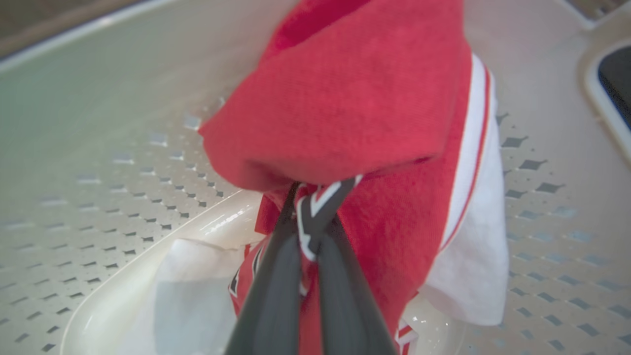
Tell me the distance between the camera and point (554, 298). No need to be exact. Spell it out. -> one hundred fourteen millimetres
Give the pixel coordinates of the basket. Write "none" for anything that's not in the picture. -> (98, 196)
